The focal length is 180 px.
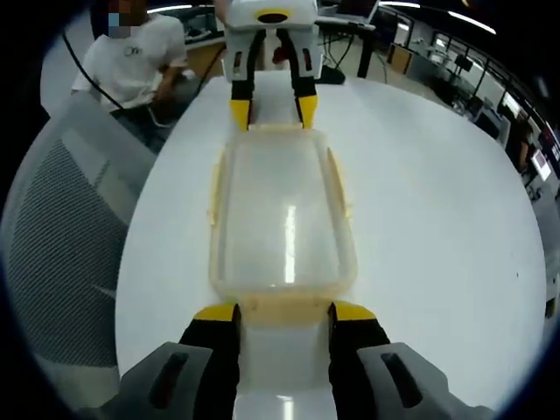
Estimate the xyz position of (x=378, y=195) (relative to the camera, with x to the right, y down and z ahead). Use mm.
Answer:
(96, -21, 168)

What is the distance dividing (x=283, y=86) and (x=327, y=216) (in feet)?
0.895

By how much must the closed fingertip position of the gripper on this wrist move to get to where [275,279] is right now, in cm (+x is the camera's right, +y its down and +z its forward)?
(-1.7, -0.9, 0.4)

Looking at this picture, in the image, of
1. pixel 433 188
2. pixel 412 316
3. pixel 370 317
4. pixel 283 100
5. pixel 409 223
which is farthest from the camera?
pixel 283 100

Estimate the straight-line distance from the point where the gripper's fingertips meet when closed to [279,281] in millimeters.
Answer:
16

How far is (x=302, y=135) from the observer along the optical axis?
0.205m

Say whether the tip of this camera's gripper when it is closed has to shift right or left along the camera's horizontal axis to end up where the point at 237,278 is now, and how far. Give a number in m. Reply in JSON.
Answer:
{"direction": "left", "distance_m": 0.045}

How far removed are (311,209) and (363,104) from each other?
0.242 meters

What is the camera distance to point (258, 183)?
0.172m

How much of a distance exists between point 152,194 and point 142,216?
2.8cm

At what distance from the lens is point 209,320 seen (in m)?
0.080

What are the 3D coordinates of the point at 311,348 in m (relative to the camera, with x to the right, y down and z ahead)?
(0.021, 0.095, 0.108)

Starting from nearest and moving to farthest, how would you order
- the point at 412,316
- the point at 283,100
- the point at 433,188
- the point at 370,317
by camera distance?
the point at 370,317 → the point at 412,316 → the point at 433,188 → the point at 283,100

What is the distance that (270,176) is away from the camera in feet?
0.576

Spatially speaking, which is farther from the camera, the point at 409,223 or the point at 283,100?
the point at 283,100

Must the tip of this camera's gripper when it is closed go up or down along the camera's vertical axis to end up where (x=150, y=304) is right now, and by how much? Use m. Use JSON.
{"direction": "down", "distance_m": 0.022}

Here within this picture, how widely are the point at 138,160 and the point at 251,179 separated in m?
0.165

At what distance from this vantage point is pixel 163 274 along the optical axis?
131mm

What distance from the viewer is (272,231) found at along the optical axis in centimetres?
15.0

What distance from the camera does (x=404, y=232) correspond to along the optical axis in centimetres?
15.0

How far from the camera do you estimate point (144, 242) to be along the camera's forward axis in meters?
0.143

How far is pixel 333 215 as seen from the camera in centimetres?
15.5

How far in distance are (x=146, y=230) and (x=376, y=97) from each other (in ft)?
1.416

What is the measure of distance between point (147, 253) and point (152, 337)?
0.079m

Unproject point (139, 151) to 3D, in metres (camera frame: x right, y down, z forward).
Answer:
(-0.192, -0.086, 0.182)

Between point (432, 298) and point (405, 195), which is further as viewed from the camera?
point (405, 195)
